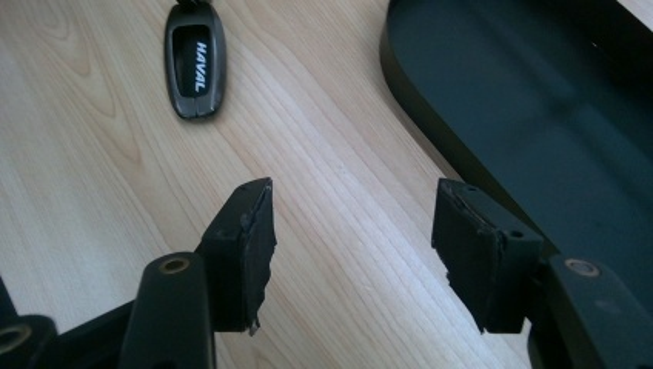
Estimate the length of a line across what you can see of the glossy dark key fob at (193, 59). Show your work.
Real span ≈ 4.0 cm
Opposite edges: (165, 59), (225, 59)
Span in pixels = 225 - 165 = 60 px
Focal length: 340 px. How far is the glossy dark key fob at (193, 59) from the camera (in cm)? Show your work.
Depth = focal length · real span / span in pixels = 340 · 4.0 / 60 = 22.7 cm
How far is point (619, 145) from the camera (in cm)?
22.8
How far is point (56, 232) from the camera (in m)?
0.20
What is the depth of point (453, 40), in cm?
24.9
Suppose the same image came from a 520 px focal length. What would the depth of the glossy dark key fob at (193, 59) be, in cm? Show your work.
Depth = focal length · real span / span in pixels = 520 · 4.0 / 60 = 34.7 cm
